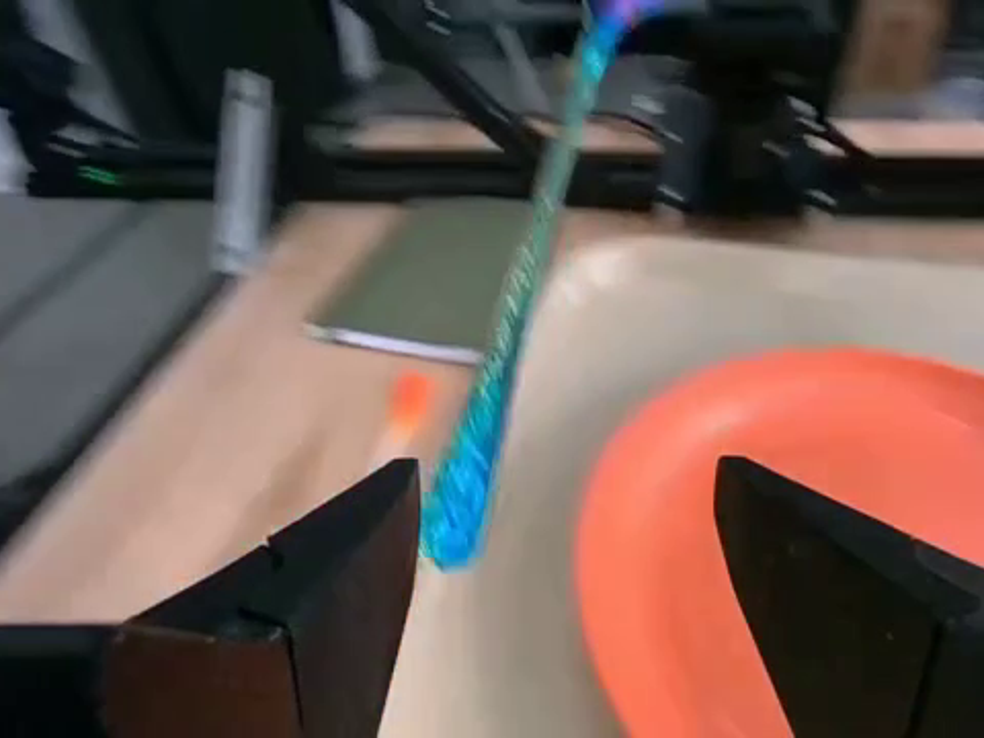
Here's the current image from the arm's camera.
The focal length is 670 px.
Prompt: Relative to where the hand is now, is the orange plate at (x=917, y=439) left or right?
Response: right

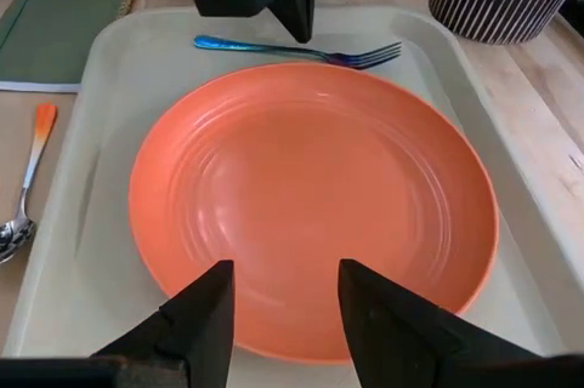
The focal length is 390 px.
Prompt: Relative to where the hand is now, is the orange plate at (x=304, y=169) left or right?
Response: right

